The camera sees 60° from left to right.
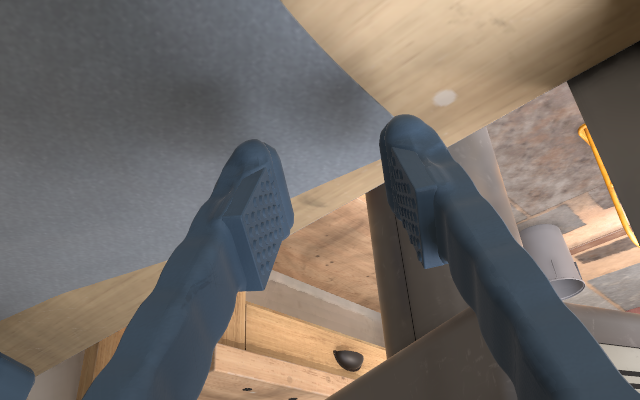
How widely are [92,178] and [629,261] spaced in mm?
2965

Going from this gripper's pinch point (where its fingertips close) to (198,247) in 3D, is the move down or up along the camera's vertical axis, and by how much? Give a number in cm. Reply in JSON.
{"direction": "down", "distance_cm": 2.0}

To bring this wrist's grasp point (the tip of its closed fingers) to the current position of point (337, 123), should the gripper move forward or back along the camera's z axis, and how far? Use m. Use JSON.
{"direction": "forward", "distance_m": 0.038}

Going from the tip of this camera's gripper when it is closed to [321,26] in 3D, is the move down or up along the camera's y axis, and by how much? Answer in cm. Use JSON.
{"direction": "up", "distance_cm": 4.8}

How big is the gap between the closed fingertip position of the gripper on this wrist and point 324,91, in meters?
0.039

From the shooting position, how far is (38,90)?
0.191 metres

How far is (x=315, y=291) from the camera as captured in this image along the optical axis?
7.368 feet

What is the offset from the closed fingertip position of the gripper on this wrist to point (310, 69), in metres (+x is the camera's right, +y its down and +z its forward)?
(-0.008, -0.037, 0.014)

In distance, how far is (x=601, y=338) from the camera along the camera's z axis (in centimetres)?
36.3

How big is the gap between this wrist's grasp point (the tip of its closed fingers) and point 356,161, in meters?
0.059

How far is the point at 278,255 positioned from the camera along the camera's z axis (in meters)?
1.925

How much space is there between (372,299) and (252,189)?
2.188m

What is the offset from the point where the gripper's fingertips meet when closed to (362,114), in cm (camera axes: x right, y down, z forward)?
(1.1, -2.5, 3.4)

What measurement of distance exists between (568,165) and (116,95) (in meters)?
2.060

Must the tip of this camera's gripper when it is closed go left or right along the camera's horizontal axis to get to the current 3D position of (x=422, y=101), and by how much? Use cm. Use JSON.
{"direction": "right", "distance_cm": 3.4}

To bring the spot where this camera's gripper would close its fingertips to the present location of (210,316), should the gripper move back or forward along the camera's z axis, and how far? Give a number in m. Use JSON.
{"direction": "back", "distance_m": 0.047}

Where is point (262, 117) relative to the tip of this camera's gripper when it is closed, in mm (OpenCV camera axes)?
(-27, -23, 33)

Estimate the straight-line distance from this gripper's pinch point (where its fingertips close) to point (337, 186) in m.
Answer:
0.075

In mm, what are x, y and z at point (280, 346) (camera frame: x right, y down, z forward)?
(-82, 306, 1150)

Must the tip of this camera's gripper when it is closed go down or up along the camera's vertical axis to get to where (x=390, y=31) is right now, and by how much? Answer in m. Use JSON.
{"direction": "up", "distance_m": 0.047}
